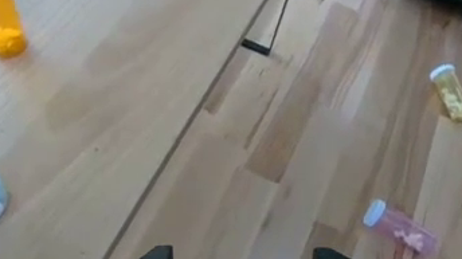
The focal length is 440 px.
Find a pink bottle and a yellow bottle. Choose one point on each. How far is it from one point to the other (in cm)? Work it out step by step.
Pink bottle: pixel (386, 220), depth ≈ 40.8 cm
Yellow bottle: pixel (457, 104), depth ≈ 48.8 cm
Offset across the image ≈ 17.0 cm
Depth offset = 48.8 - 40.8 = 8.0 cm
Total distance = √(offset across the image² + depth offset²) = √(17.0² + 8.0²) = 18.8 cm
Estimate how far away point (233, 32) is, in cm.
30.9
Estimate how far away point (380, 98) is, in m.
0.494
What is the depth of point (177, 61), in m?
0.291
